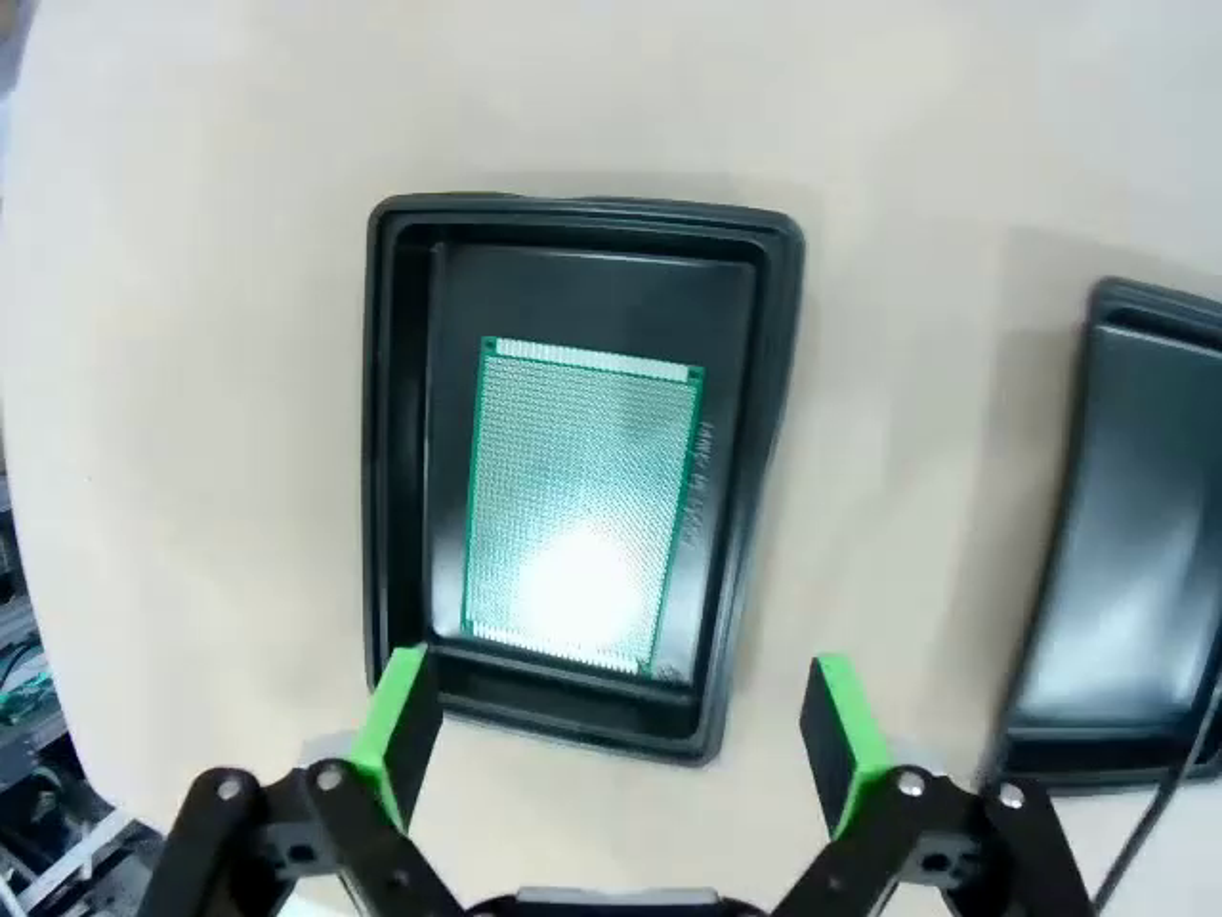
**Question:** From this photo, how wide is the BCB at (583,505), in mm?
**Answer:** About 81 millimeters

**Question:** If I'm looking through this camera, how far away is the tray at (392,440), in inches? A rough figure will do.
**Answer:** About 9 inches

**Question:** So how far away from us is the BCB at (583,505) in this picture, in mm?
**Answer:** About 249 millimeters

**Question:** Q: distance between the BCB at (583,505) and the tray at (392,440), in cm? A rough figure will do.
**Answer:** About 7 centimeters

